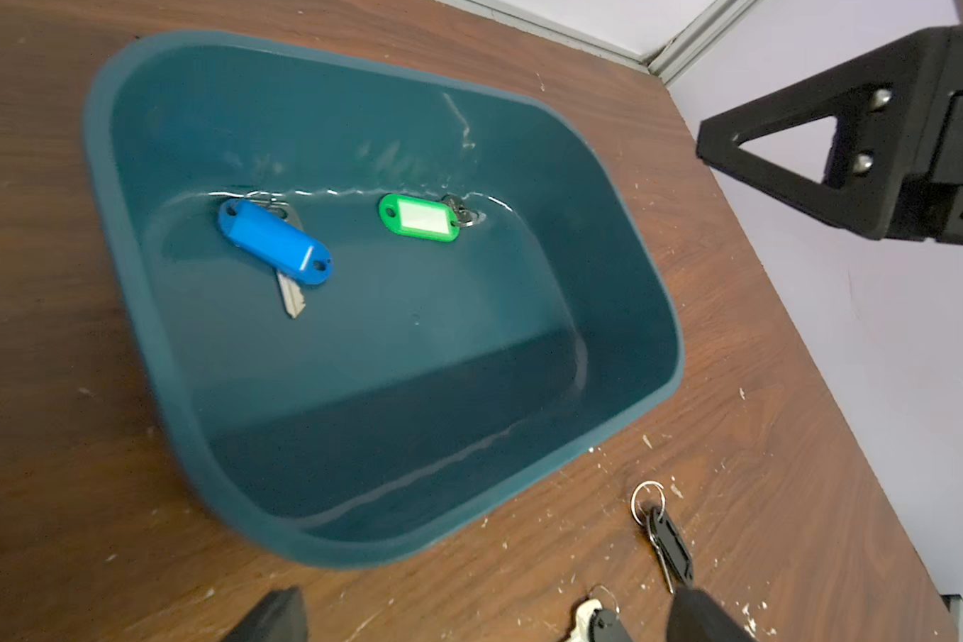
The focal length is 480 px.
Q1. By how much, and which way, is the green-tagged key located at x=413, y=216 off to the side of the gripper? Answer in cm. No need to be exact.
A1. left: 4

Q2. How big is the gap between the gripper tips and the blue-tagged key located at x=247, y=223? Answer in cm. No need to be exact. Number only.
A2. 16

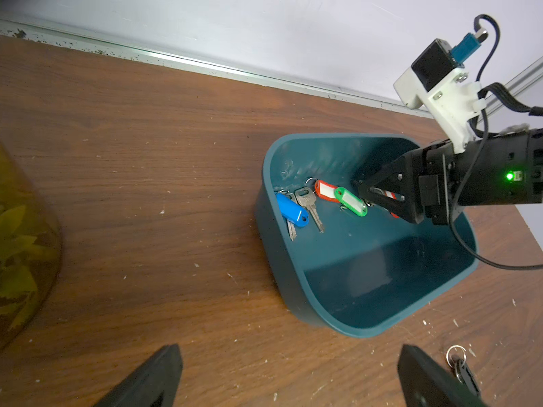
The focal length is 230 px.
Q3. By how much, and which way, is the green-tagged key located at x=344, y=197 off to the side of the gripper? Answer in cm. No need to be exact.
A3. right: 7

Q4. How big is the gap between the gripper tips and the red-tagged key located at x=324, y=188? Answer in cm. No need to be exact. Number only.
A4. 20

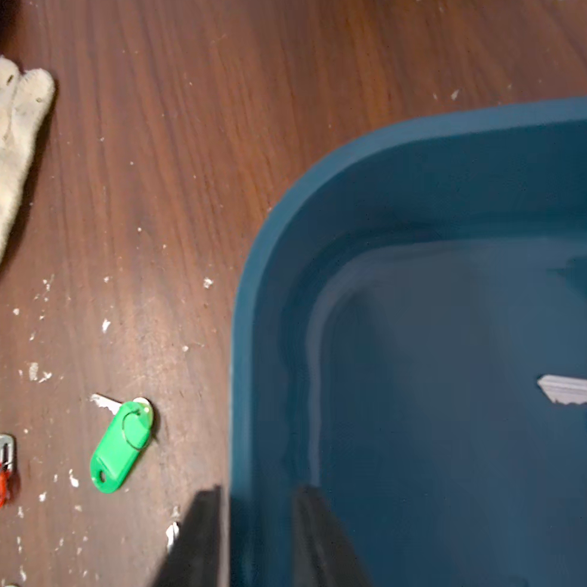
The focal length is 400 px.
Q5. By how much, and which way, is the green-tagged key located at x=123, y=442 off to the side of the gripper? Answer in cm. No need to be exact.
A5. left: 6

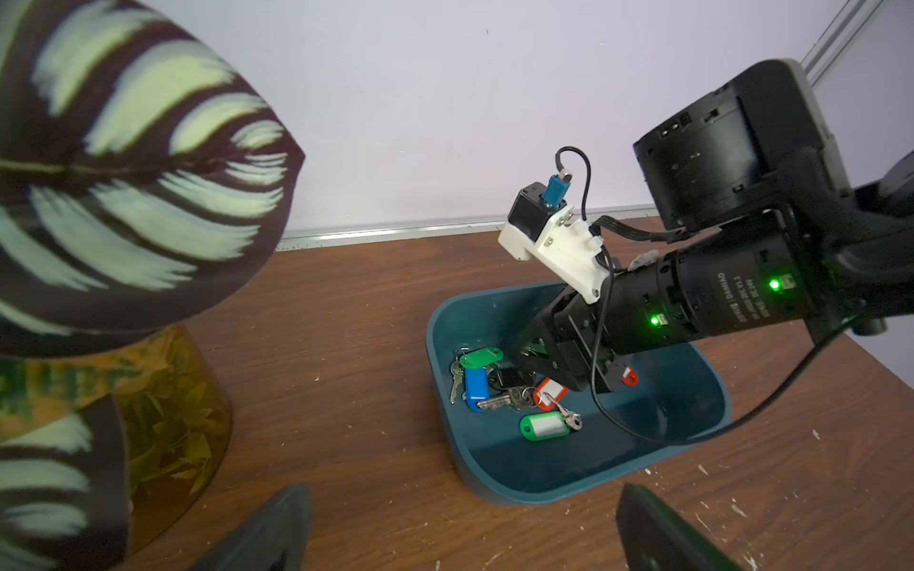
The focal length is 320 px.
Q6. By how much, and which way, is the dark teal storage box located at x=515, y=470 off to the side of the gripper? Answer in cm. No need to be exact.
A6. right: 5

